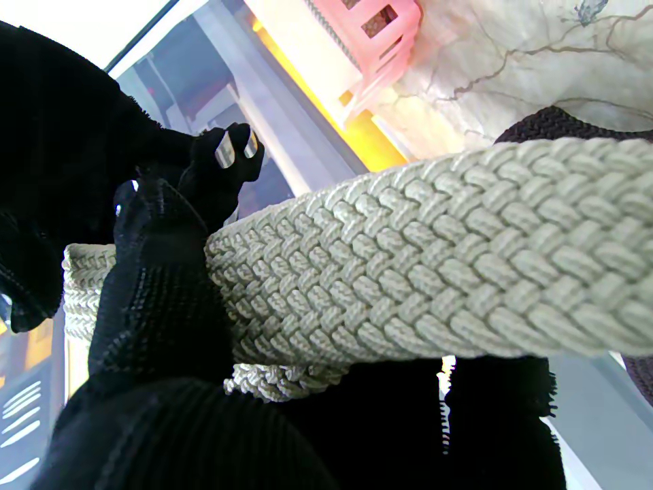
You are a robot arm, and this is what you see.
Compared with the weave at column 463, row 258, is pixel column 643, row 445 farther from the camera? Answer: Yes.
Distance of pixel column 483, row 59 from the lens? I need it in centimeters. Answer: ~23.3 centimeters.
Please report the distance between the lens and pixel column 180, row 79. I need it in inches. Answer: ~34.1 inches.
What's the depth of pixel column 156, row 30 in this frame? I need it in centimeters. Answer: ~90.4 centimeters.
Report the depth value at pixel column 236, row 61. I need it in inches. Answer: ~32.7 inches.
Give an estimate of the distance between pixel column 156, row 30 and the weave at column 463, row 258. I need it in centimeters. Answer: ~108.5 centimeters.
